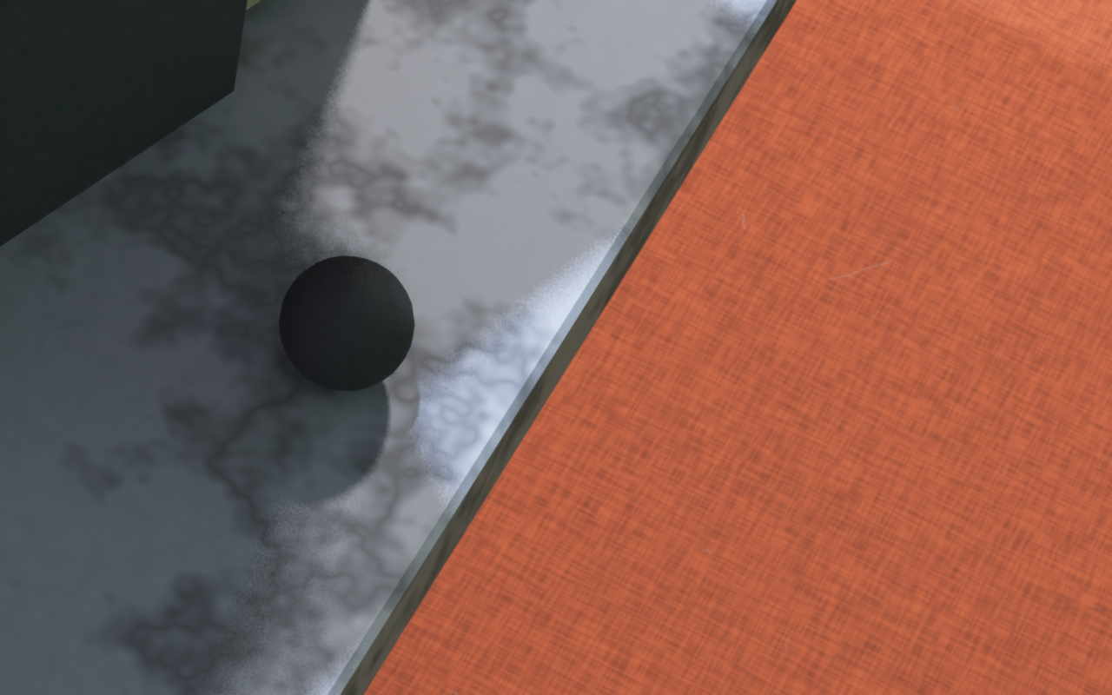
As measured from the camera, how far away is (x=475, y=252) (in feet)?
2.771

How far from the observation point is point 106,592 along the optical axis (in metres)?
0.767

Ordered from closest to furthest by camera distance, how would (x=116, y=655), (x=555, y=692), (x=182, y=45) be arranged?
(x=116, y=655) → (x=182, y=45) → (x=555, y=692)

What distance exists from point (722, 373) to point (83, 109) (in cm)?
87.7

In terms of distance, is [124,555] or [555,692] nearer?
[124,555]

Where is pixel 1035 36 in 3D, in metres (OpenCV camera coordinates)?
(0.254, -0.164, 1.838)

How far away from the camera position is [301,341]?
2.602 feet

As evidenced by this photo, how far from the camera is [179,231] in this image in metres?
0.833

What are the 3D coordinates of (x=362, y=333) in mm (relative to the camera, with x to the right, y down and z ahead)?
(-44, -3, 790)

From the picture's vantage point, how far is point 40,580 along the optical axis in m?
0.766

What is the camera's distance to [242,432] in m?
0.800

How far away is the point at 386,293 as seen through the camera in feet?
2.605

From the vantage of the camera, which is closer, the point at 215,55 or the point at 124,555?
the point at 124,555

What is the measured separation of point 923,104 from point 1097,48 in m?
0.113

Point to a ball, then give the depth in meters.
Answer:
(347,323), 0.789 meters

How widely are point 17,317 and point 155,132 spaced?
0.211 feet

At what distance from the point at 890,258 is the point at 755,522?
0.605 feet

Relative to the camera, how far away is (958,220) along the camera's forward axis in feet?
5.738
